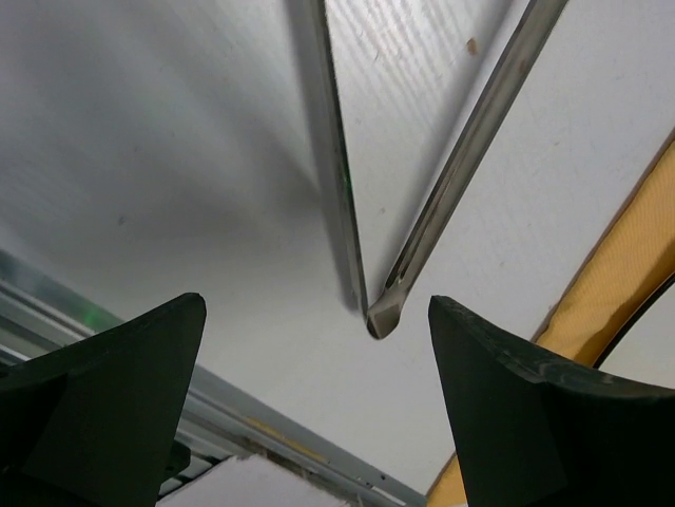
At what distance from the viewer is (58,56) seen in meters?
0.14

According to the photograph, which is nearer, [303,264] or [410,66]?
[410,66]

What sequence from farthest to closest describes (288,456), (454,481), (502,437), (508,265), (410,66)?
(454,481), (288,456), (508,265), (410,66), (502,437)

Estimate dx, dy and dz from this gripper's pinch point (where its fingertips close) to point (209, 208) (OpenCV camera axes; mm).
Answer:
(-49, -39, 37)

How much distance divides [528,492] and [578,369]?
0.03m

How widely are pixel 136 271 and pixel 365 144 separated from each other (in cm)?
12.3

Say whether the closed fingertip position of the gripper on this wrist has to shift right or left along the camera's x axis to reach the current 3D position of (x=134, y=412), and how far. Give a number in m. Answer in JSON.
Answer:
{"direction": "left", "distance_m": 0.042}

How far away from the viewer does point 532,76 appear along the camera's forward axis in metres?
0.18

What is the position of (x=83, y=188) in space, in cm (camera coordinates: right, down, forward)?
(-10.2, -2.9, 17.0)

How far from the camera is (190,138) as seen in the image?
0.549 feet

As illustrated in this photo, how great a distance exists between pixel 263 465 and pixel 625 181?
1.005 feet

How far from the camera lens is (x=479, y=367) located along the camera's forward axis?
0.10 meters

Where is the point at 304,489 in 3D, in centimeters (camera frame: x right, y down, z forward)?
(-2.1, 19.6, 34.8)

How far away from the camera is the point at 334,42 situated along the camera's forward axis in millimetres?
158

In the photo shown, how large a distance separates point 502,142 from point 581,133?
4.3 cm

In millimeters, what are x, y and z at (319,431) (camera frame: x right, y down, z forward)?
(-8, 129, 307)

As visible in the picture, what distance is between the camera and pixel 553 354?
90 millimetres

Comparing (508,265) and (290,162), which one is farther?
(508,265)

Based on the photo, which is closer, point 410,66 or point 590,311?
point 410,66

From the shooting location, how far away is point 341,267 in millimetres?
222

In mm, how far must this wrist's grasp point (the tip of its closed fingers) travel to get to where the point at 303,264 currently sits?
68

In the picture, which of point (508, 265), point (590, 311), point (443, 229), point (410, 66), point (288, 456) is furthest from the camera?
point (288, 456)

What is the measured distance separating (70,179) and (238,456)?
0.749 feet

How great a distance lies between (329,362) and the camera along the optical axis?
0.869 ft

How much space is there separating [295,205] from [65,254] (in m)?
0.11

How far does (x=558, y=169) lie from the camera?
21.4cm

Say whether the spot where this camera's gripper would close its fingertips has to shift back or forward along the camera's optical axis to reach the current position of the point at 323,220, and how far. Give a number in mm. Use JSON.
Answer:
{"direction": "forward", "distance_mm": 53}
